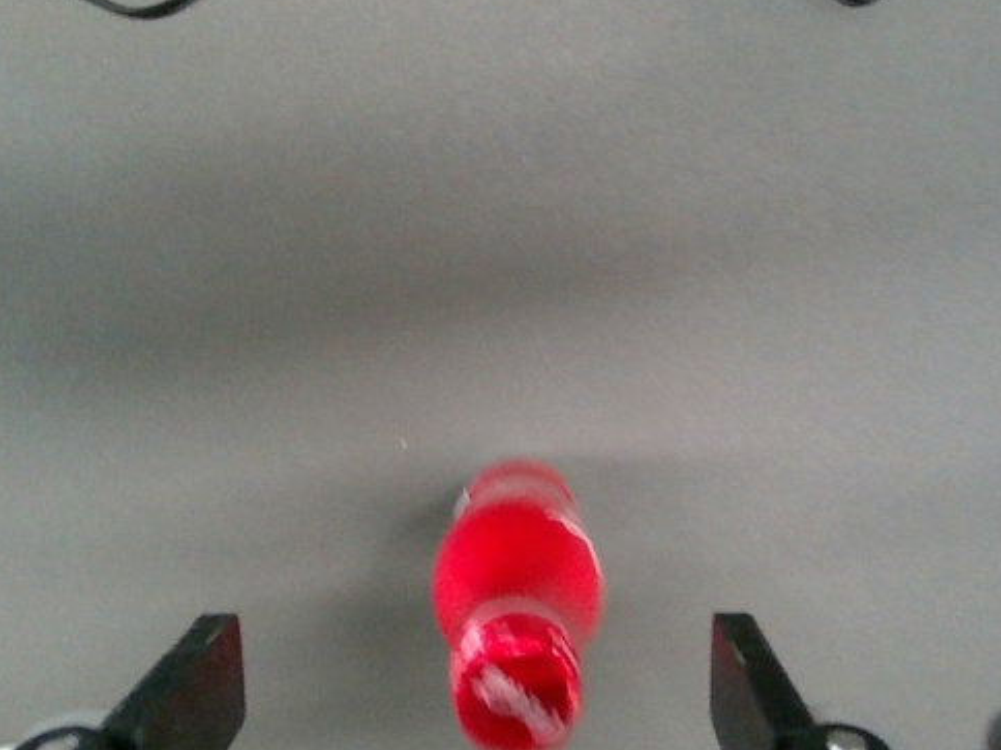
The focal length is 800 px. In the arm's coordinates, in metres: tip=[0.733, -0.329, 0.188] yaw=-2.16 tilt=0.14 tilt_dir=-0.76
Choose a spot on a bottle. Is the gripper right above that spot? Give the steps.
Bottle: at (520, 585)
Where the gripper would land: (480, 547)
Offset right in the picture ≈ 0.011 m
Offset up in the picture ≈ -0.005 m
Picture right, in the arm's axes = (cos(yaw), sin(yaw)) = (cos(-2.16), sin(-2.16)) = (-0.556, -0.831)
Picture up, in the arm's axes = (-sin(yaw), cos(yaw)) = (0.831, -0.556)
Move = offset right × picture right + offset up × picture up = 0.011 × (-0.556, -0.831) + (-0.005) × (0.831, -0.556) = (-0.010, -0.006) m
Goal = tip + move = (0.733, -0.329) + (-0.010, -0.006) = (0.723, -0.335) m
Distance to move = √((-0.010)² + (-0.006)²) = 0.012 m
Lined up (within 0.02 m)? 0.012 < 0.02, so yes
